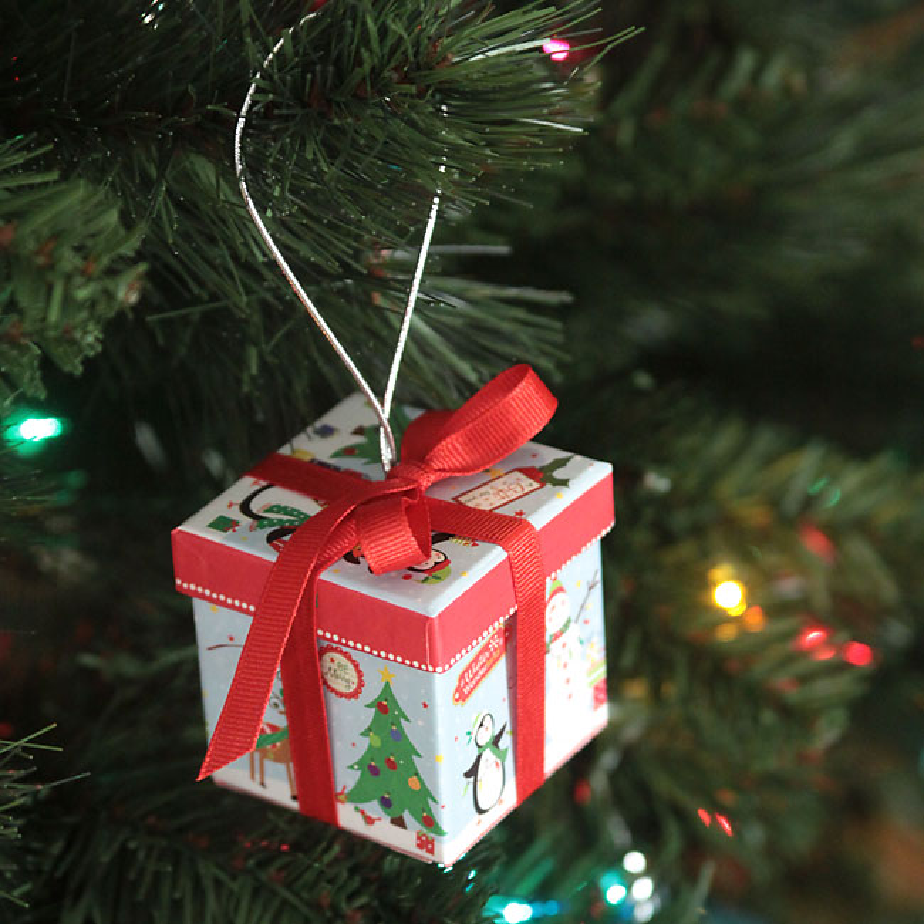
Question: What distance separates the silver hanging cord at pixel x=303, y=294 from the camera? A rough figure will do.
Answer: roughly 29 centimeters

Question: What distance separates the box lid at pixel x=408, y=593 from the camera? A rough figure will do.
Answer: roughly 29 centimeters

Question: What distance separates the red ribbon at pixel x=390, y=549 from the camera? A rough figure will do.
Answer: roughly 29 centimeters

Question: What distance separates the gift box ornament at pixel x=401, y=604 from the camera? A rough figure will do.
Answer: roughly 29 centimeters

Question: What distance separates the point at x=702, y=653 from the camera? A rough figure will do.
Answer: roughly 36 centimeters

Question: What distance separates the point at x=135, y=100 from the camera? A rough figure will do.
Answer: roughly 28 centimeters

